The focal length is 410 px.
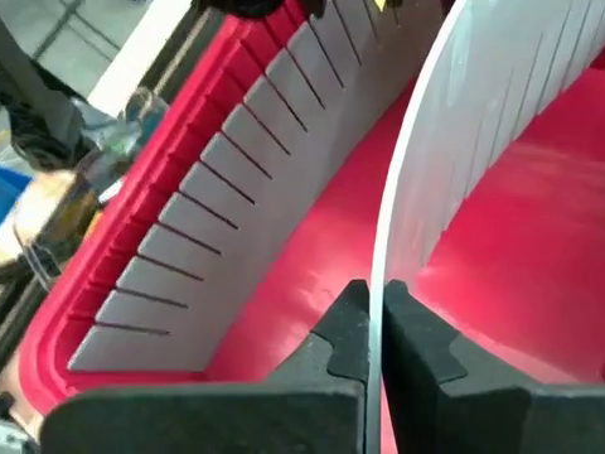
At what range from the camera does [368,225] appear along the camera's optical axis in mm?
458

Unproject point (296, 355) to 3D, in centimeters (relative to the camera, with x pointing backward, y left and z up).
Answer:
(-6.8, 0.1, -2.1)

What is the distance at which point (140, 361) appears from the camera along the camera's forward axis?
0.378 meters

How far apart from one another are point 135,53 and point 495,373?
2.729 ft

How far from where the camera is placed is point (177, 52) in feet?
2.319

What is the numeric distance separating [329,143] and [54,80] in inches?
27.77

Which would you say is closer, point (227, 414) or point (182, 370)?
point (227, 414)

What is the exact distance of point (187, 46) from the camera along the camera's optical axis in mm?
702

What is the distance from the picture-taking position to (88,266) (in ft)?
1.100

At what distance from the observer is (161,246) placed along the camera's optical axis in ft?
1.138

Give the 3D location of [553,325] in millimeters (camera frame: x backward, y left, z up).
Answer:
(-353, -228, -90)

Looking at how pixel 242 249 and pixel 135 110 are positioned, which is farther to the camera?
pixel 135 110

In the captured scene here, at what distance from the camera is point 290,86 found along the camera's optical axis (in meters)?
0.381

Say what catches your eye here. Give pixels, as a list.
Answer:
- grey divider (454, 139)

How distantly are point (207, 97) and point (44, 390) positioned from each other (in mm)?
254

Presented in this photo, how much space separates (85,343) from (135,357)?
5.5 cm

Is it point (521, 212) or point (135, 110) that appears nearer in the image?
point (521, 212)

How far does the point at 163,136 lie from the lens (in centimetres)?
35.0
